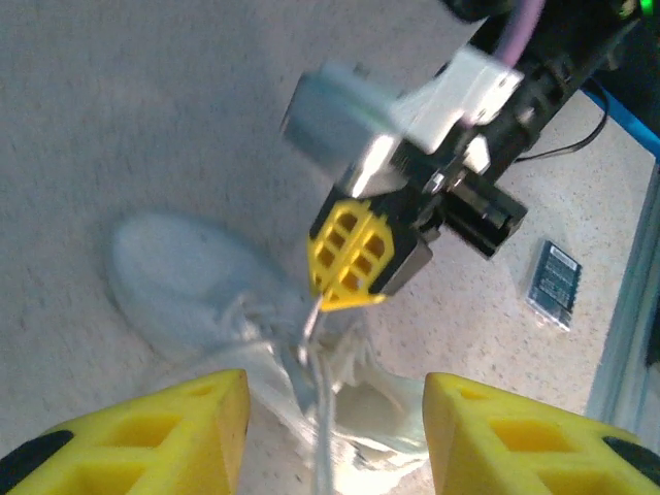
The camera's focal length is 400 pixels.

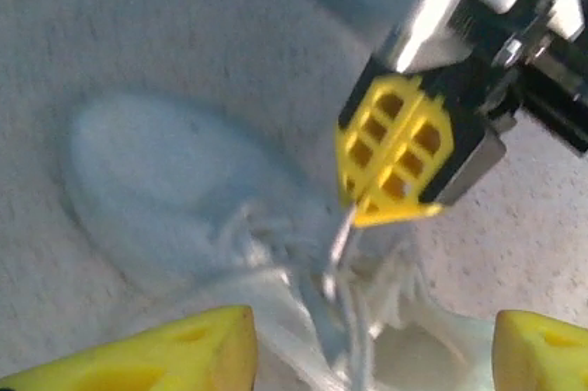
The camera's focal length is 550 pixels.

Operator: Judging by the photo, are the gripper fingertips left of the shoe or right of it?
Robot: right
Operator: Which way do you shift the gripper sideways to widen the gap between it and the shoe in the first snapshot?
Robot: right
